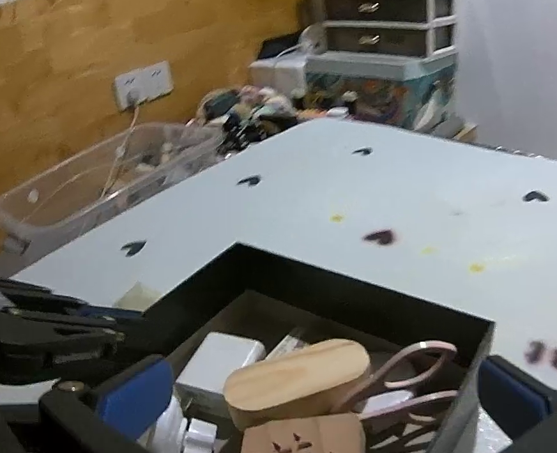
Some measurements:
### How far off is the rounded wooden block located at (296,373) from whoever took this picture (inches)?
The camera is 10.4 inches from the rounded wooden block located at (296,373).

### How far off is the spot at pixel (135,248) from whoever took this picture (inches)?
The camera is 20.1 inches from the spot at pixel (135,248).

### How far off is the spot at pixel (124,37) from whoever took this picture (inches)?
The camera is 43.9 inches from the spot at pixel (124,37).

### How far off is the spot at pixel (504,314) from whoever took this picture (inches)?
The camera is 13.3 inches from the spot at pixel (504,314).

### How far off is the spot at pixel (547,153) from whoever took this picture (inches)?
The camera is 46.9 inches from the spot at pixel (547,153).

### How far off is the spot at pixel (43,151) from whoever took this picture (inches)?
The camera is 41.1 inches from the spot at pixel (43,151).

